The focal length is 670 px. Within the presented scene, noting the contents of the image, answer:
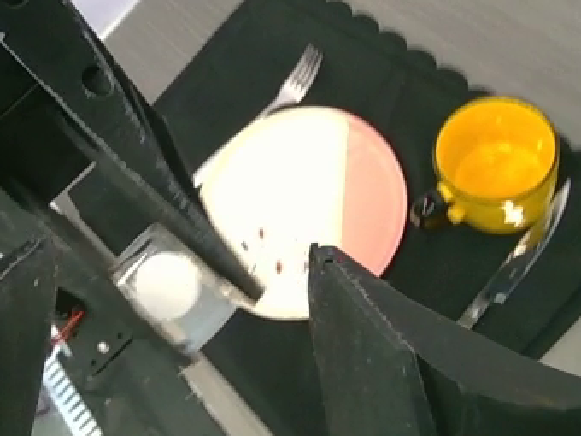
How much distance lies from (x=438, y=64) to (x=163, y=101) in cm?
30.3

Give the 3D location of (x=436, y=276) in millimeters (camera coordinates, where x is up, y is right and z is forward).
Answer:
(-48, 121, 597)

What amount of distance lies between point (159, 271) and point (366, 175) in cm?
47.3

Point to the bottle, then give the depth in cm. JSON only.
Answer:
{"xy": [168, 286], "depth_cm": 18.2}

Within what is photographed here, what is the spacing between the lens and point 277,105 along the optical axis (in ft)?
2.304

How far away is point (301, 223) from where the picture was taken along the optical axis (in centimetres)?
64.9

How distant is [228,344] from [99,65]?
0.492 m

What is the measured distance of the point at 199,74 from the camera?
0.751 m

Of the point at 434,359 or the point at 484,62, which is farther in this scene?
the point at 484,62

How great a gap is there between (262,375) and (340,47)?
0.339 m

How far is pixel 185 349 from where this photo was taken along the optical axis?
0.197 meters

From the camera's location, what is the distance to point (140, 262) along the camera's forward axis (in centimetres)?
18.6

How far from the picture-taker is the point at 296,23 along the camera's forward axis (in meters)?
0.729

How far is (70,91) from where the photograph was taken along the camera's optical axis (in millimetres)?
170

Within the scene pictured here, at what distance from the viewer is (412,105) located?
0.654m

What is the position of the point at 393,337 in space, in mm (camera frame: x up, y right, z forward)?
(-16, 13, 94)

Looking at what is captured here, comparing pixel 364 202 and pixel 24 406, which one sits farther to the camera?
pixel 364 202

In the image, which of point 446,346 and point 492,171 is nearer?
point 446,346
